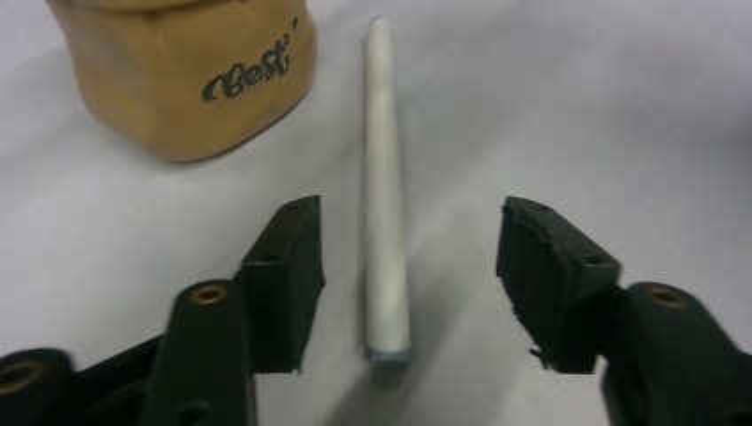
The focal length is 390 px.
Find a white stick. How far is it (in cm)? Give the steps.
Position in the image: (385, 190)
Edge pixels: (364, 191), (401, 190)
Span in the image = √((401 − 364)² + (191 − 190)²) = 37 px
Real span ≈ 1.3 cm
Distance = focal length × real span / span in the image = 390 × 1.3 / 37 = 13.7 cm
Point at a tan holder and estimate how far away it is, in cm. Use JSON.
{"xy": [187, 71], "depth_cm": 10.7}
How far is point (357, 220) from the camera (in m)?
0.137
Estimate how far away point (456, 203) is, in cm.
14.3
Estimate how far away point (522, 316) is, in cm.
8.7
